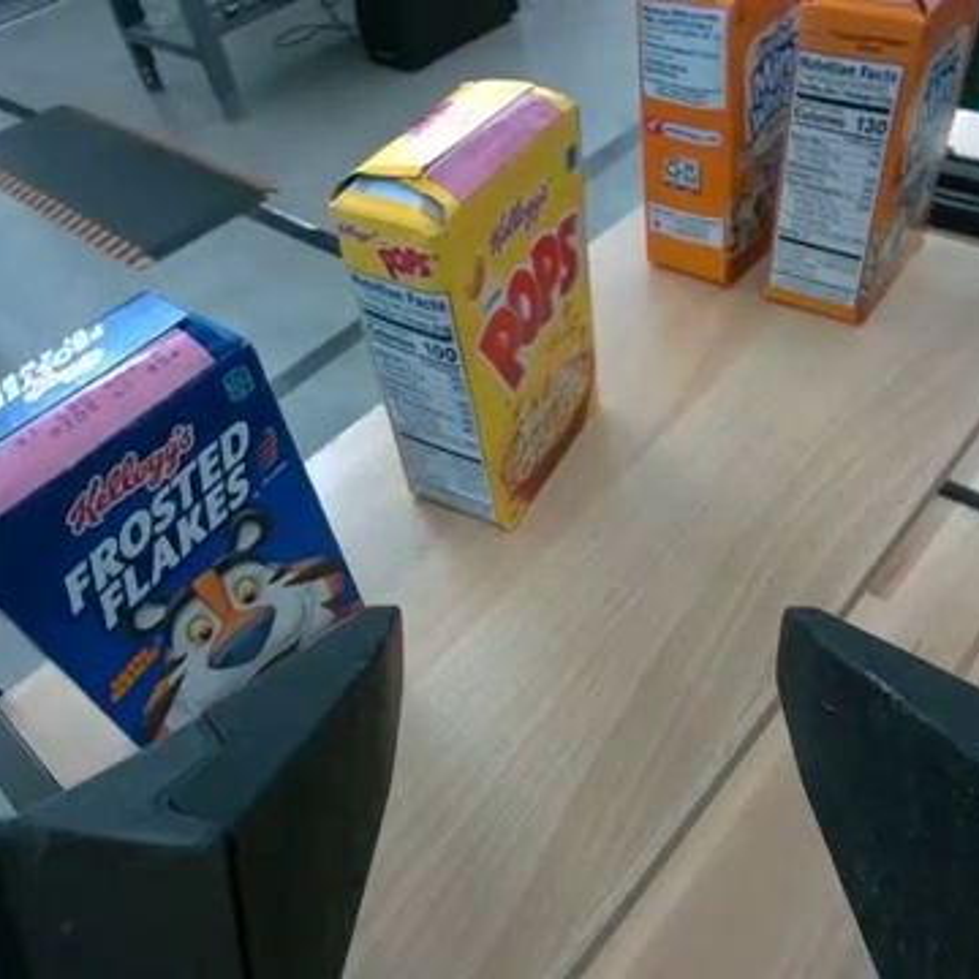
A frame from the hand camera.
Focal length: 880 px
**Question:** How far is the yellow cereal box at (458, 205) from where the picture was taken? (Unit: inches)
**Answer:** Roughly 8.9 inches from the viewpoint.

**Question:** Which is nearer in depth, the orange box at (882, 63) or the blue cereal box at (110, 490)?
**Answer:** Going with the blue cereal box.

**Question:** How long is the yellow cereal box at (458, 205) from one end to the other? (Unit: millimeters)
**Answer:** My estimate is 132 millimeters.

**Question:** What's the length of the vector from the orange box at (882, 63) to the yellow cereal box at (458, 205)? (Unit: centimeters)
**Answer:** It comes to 16.1 centimeters.

